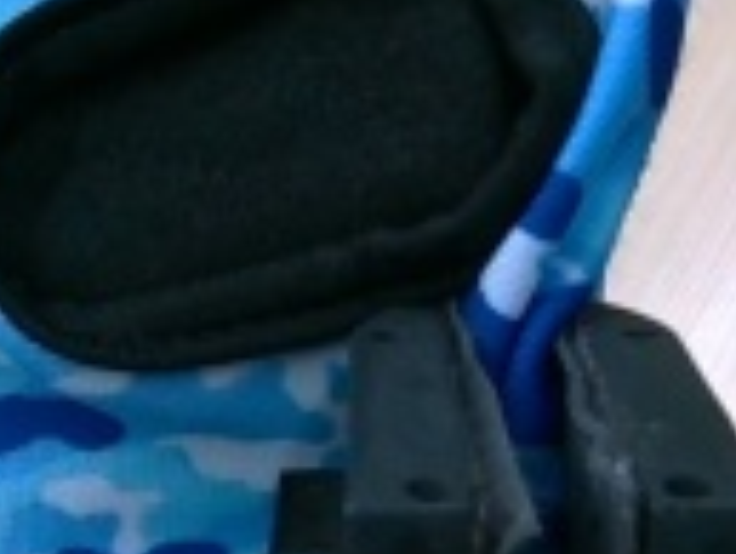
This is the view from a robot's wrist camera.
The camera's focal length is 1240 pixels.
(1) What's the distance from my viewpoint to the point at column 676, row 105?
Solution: 330 millimeters
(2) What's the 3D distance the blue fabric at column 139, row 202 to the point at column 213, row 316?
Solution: 11 millimeters
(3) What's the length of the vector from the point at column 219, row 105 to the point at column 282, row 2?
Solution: 10 millimeters
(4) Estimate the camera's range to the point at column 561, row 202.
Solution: 97 millimeters
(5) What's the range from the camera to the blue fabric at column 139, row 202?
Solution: 99 millimeters
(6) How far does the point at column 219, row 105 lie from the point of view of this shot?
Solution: 99 millimeters
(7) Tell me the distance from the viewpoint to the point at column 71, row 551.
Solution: 99 millimeters
